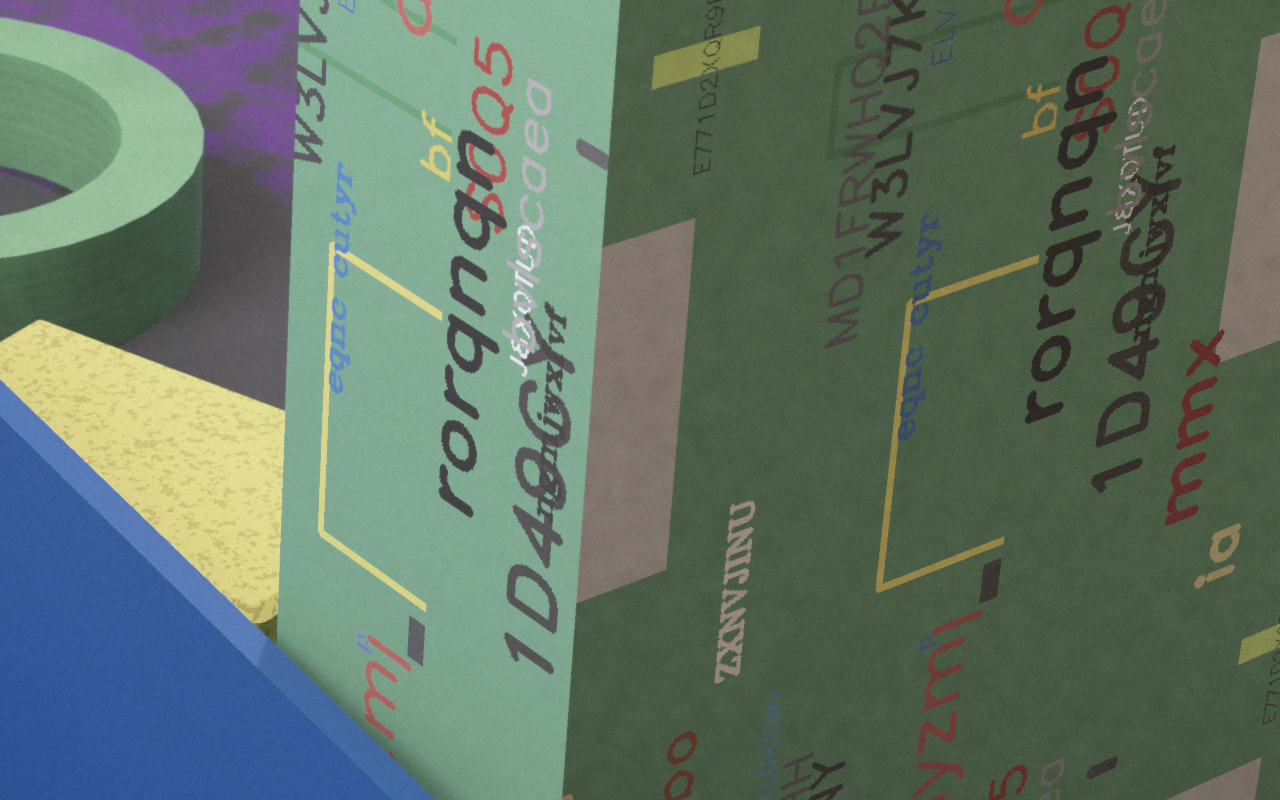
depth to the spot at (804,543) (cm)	59.4
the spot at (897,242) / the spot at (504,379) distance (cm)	5.3
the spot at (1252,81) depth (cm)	61.5
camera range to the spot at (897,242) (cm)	58.1
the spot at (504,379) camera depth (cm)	56.9
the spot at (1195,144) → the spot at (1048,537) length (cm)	5.7
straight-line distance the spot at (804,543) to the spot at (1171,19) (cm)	8.2
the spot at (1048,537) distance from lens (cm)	62.7
